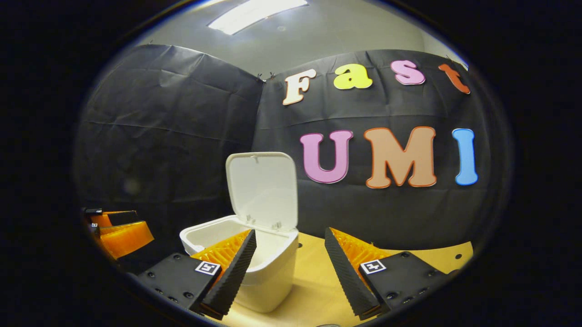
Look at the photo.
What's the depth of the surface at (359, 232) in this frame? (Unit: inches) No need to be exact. 25 in from the camera.
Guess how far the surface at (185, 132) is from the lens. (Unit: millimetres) Estimated at 849 mm.
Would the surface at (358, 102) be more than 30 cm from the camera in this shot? yes
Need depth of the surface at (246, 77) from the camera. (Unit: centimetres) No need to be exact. It's about 106 cm away.
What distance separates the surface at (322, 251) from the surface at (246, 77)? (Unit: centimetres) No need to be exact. My estimate is 160 cm.
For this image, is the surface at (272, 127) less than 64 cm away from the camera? no
